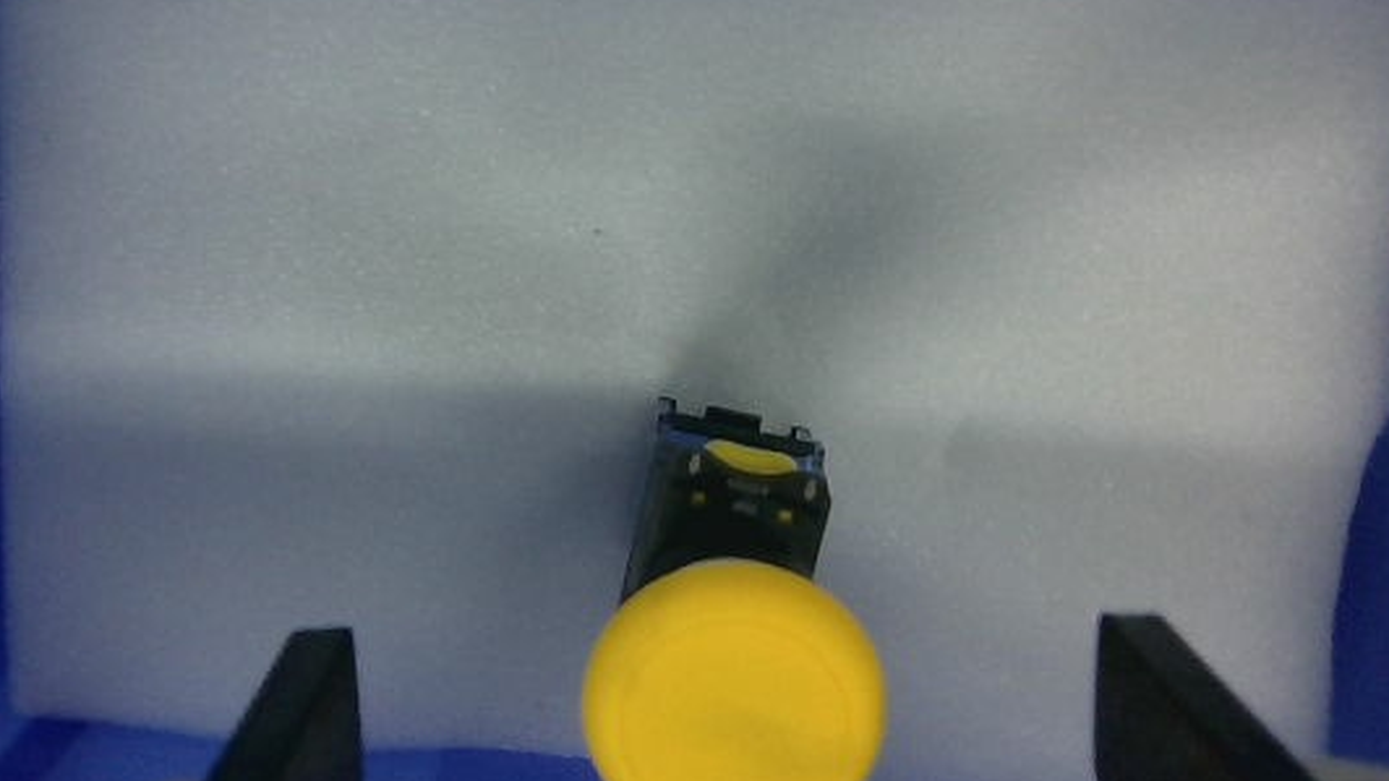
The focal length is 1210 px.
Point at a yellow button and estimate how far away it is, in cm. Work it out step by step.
Pixel: (737, 683)
Opposite edges: (583, 698), (883, 698)
Size in pixels = 883 - 583 = 300 px
Actual size ≈ 3.7 cm
Distance = focal length * actual size / size in pixels = 1210 * 3.7 / 300 = 14.9 cm
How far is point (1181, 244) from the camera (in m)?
0.217
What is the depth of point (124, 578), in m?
0.232
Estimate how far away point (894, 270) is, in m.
0.220
